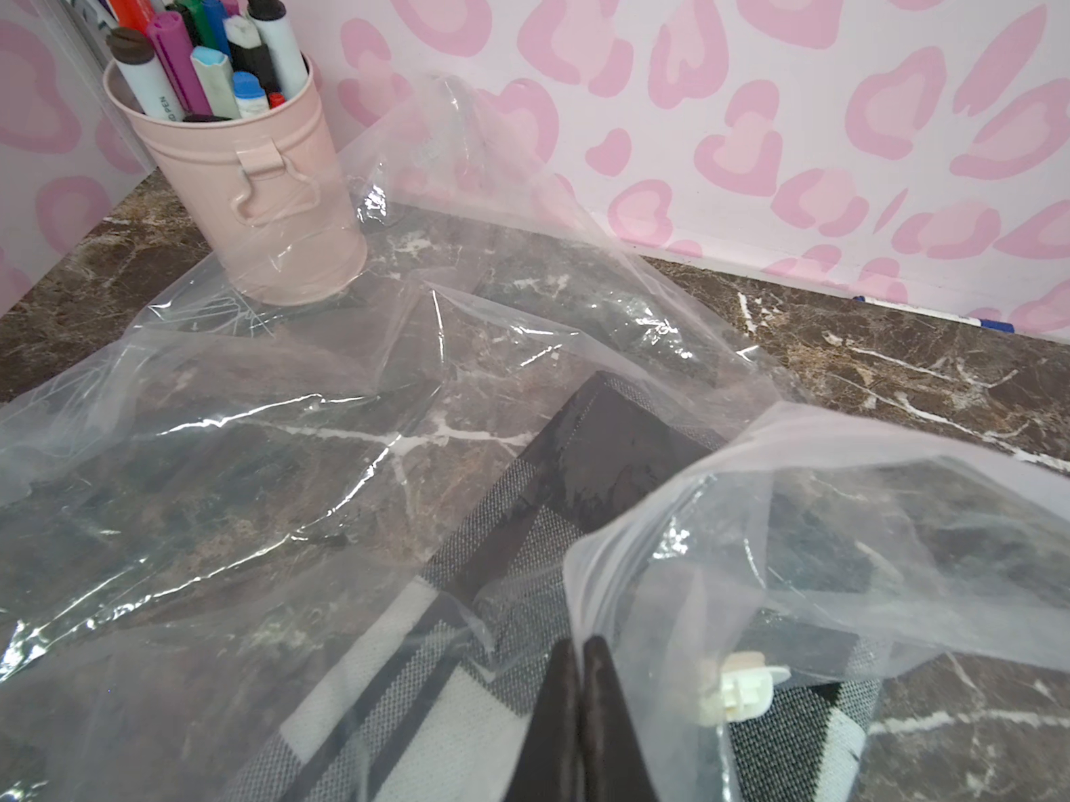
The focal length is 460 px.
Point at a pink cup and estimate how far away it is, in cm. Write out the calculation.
Position in the image: (254, 176)
Opposite edges: (184, 204), (322, 114)
Apparent size = √((322 − 184)² + (204 − 114)²) = 165 px
True size ≈ 8.7 cm
Depth = focal length × true size ÷ apparent size = 460 × 8.7 ÷ 165 = 24.3 cm
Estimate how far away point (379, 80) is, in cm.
33.5
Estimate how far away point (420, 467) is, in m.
0.27
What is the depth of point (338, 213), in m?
0.29
